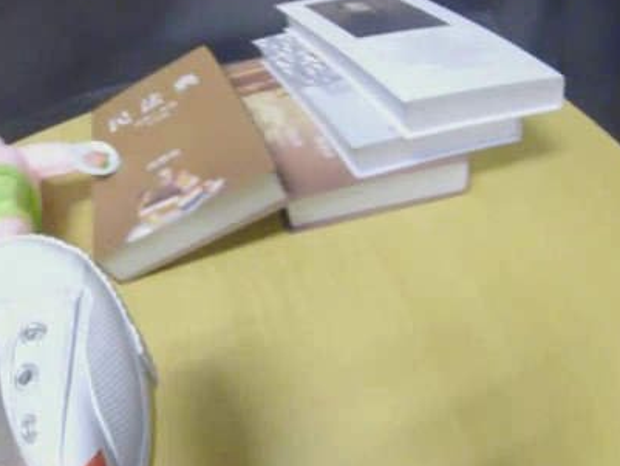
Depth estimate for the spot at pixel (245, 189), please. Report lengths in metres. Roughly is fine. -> Depth: 0.39 metres.
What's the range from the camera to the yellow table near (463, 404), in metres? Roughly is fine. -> About 0.33 metres from the camera.
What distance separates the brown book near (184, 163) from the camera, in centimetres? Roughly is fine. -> Close to 43 centimetres.
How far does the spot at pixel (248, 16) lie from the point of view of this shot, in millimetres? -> Estimated at 726 millimetres.
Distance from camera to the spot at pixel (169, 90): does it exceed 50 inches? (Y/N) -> N.
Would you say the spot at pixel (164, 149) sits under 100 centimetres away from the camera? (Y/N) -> Y.
